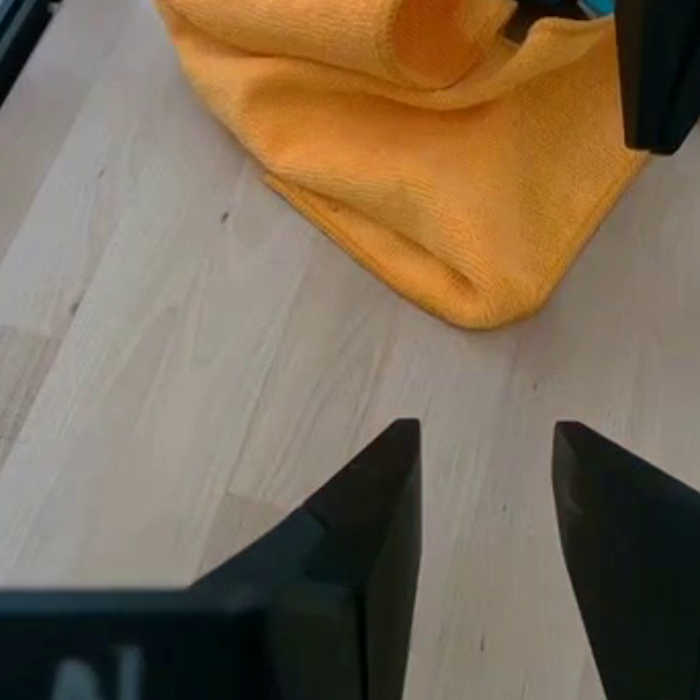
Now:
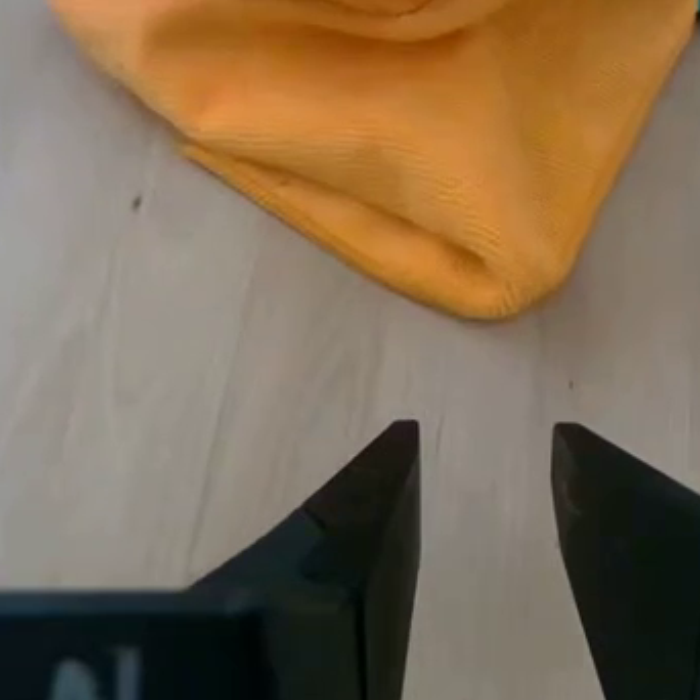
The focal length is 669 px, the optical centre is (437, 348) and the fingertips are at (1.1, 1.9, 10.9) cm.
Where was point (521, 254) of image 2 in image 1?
[505, 280]
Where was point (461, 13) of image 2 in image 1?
[480, 93]
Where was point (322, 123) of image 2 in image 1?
[366, 168]
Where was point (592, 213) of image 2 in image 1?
[572, 254]
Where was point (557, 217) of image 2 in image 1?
[542, 255]
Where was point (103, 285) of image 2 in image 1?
[193, 276]
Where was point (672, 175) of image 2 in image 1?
[643, 229]
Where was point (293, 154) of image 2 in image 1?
[342, 189]
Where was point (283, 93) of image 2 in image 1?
[341, 142]
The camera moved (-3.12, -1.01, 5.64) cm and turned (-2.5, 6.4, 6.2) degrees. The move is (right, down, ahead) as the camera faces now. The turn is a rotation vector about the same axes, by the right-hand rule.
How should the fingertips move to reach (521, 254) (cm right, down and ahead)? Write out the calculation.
Same point in image 1: (505, 280)
Lens distortion: small
Without the rotation = (505, 280) rotated by (2.5, -6.4, -6.2) degrees = (421, 248)
Disparity in x = 421 - 521 = -100 px
Pixels from centre = 421 - 437 = -16 px
Depth = (focal length × move right - pixels from centre × move ahead) / disparity = (669 × (-3.12) - (-16) × 5.64) / (-100) = (-2087.28 - (-90.24)) / (-100) = -1997.04 / (-100) = 20.0 cm
Right of the camera = (x - centre x) × depth / focal length = (521 - 437) × 20.0 / 669 = 2.5 cm
Down from the camera = (y - centre y) × depth / focal length = (254 - 348) × 20.0 / 669 = -2.8 cm
From the fingertips = (right, down, depth) - fingertips = (2.5, -2.8, 20.0) - (1.1, 1.9, 10.9) = (1.4, -4.7, 9.1) cm
Between the fingers? no
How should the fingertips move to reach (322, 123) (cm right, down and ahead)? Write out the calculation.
Same point in image 1: (366, 168)
Lens distortion: small
Without the rotation = (366, 168) rotated by (2.5, -6.4, -6.2) degrees = (266, 146)
Disparity in x = 266 - 322 = -56 px
Pixels from centre = 266 - 437 = -171 px
Depth = (focal length × move right - pixels from centre × move ahead) / disparity = (669 × (-3.12) - (-171) × 5.64) / (-56) = (-2087.28 - (-964.44)) / (-56) = -1122.84 / (-56) = 20.1 cm
Right of the camera = (x - centre x) × depth / focal length = (322 - 437) × 20.1 / 669 = -3.5 cm
Down from the camera = (y - centre y) × depth / focal length = (123 - 348) × 20.1 / 669 = -6.8 cm
From the fingertips = (right, down, depth) - fingertips = (-3.5, -6.8, 20.1) - (1.1, 1.9, 10.9) = (-4.6, -8.7, 9.2) cm
Between the fingers? no
